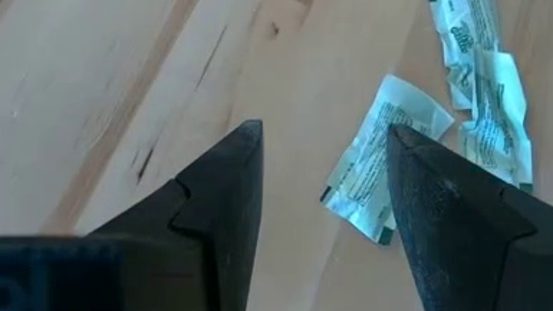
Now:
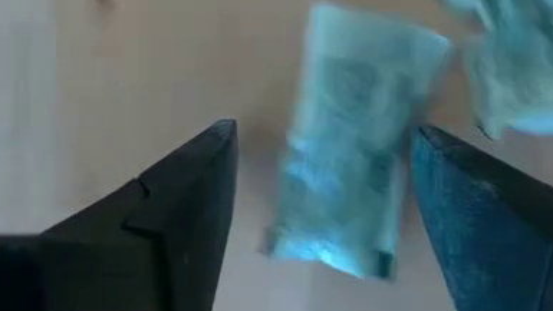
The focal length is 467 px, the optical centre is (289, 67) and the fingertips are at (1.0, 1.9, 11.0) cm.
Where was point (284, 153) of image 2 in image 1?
[348, 147]
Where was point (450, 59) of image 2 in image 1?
[451, 130]
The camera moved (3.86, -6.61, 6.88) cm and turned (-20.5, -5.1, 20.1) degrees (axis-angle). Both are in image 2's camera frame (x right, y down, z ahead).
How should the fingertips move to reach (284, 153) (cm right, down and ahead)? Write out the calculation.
In image 1: (348, 147)
Lens distortion: small
Without the rotation = (348, 147) rotated by (20.5, 5.1, -20.1) degrees = (386, -52)
Disparity in y = -52 − 153 = -205 px
Pixels from centre = -52 − 67 = -119 px
Depth = (focal length × move down − pixels from centre × move ahead) / disparity = (467 × (-6.61) − (-119) × 6.88) / (-205) = (-3086.87 − (-818.72)) / (-205) = -2268.15 / (-205) = 11.1 cm
Right of the camera = (x − centre x) × depth / focal length = (284 − 289) × 11.1 / 467 = -0.1 cm
Down from the camera = (y − centre y) × depth / focal length = (153 − 67) × 11.1 / 467 = 2.0 cm
From the fingertips = (right, down, depth) − fingertips = (-0.1, 2.0, 11.1) − (1.0, 1.9, 11.0) = (-1.1, 0.1, 0.1) cm
Would closing now pinch that exact spot? yes
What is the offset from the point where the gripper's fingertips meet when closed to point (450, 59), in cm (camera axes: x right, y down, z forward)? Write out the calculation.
In image 1: (451, 130)
Lens distortion: small
Without the rotation = (451, 130) rotated by (20.5, 5.1, -20.1) degrees = (488, -110)
Disparity in y = -110 − 59 = -169 px
Pixels from centre = -110 − 67 = -177 px
Depth = (focal length × move down − pixels from centre × move ahead) / disparity = (467 × (-6.61) − (-177) × 6.88) / (-169) = (-3086.87 − (-1217.76)) / (-169) = -1869.11 / (-169) = 11.1 cm
Right of the camera = (x − centre x) × depth / focal length = (450 − 289) × 11.1 / 467 = 3.8 cm
Down from the camera = (y − centre y) × depth / focal length = (59 − 67) × 11.1 / 467 = -0.2 cm
From the fingertips = (right, down, depth) − fingertips = (3.8, -0.2, 11.1) − (1.0, 1.9, 11.0) = (2.8, -2.1, 0.1) cm
Would closing now pinch that exact spot? no
